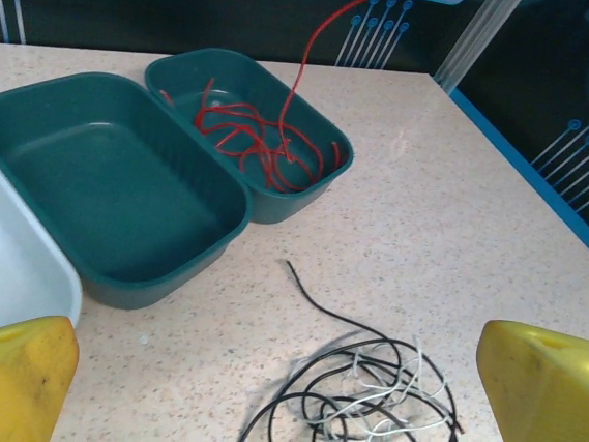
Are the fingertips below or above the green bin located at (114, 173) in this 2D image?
Below

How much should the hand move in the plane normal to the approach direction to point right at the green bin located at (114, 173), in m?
left: 0.171 / down: 0.101

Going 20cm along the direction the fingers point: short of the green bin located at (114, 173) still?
Yep

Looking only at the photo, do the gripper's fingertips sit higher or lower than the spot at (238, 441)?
Higher

